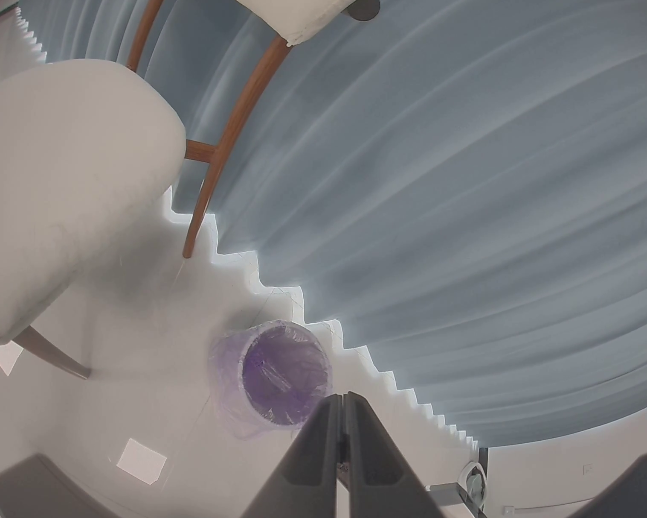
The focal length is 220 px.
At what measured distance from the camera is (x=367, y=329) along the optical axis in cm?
78.5

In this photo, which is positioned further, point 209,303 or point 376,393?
point 376,393

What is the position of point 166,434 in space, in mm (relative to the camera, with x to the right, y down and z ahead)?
(-387, 404, 367)

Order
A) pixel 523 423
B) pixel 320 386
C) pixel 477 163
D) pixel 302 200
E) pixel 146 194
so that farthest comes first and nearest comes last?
pixel 523 423 > pixel 302 200 > pixel 320 386 > pixel 477 163 > pixel 146 194

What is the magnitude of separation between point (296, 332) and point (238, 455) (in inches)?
15.53

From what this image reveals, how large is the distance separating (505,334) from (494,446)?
1791mm

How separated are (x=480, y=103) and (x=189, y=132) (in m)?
0.643

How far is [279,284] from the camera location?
0.740m

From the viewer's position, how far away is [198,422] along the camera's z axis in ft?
1.419

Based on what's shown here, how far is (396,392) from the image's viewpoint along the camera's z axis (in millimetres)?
950

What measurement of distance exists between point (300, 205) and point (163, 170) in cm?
38.7

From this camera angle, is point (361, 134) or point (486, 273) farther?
point (486, 273)

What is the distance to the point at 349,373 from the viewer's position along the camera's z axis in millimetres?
832

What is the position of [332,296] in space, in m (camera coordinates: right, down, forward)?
(0.027, 0.119, 0.704)

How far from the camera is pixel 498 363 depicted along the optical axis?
634 millimetres

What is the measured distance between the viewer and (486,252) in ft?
1.244

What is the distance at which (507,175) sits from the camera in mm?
356

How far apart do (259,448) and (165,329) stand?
1.377ft

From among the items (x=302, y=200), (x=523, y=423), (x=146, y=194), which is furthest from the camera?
(x=523, y=423)

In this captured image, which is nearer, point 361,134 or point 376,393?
point 361,134

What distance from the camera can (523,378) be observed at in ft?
2.018

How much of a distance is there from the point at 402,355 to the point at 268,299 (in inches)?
22.64

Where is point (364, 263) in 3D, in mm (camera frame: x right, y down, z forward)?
(115, 11, 627)
